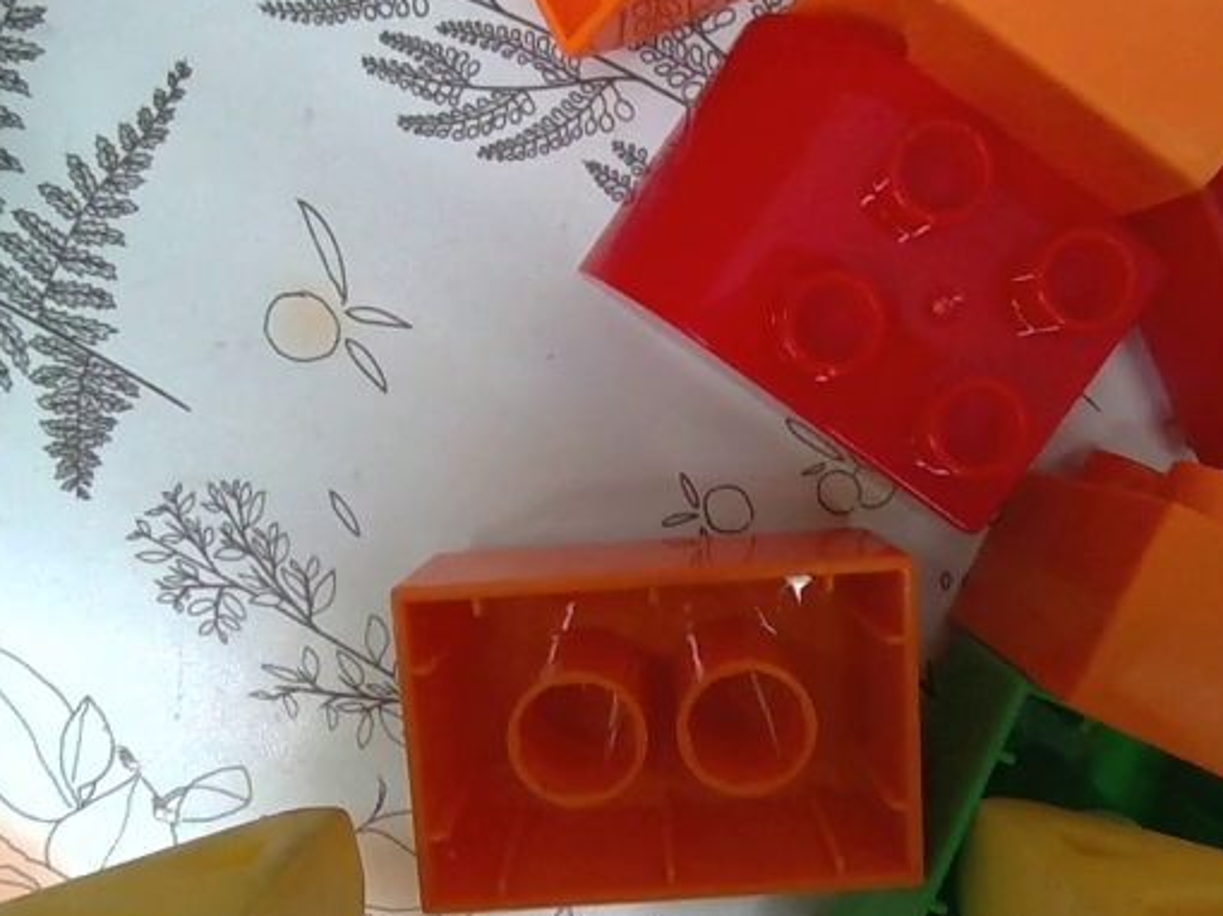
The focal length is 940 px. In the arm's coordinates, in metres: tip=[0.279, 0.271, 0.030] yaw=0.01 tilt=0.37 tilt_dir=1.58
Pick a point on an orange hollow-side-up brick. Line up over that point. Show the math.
Orange hollow-side-up brick: pixel (665, 744)
Spot straight below the gripper: (661, 847)
Error right in the image: about 0.001 m
Error up in the image: about 0.009 m
Image right, in the arm's axes = (cos(yaw), sin(yaw)) = (cos(0.01), sin(0.01)) = (1.000, 0.010)
Image up, in the arm's axes = (-sin(yaw), cos(yaw)) = (-0.010, 1.000)
Move = error right * image right + error up * image up = 0.001 * (1.000, 0.010) + 0.009 * (-0.010, 1.000) = (0.001, 0.009) m
Target = tip + move = (0.279, 0.271) + (0.001, 0.009) = (0.280, 0.280) m
Distance to move = sqrt(0.001^2 + 0.009^2) = 0.009 m
Lined up already (within 0.02 m)? 0.009 < 0.02, so yes
